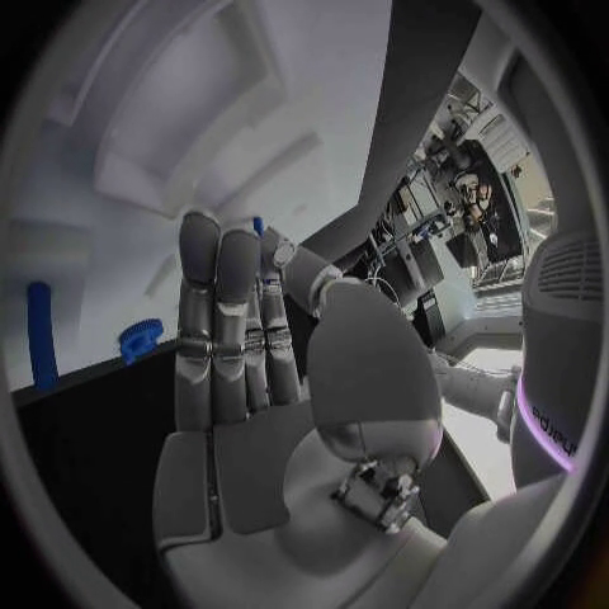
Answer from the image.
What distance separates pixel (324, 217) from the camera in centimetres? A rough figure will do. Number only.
22
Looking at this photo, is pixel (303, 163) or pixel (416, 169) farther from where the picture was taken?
pixel (416, 169)
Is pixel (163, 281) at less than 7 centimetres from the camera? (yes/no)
no
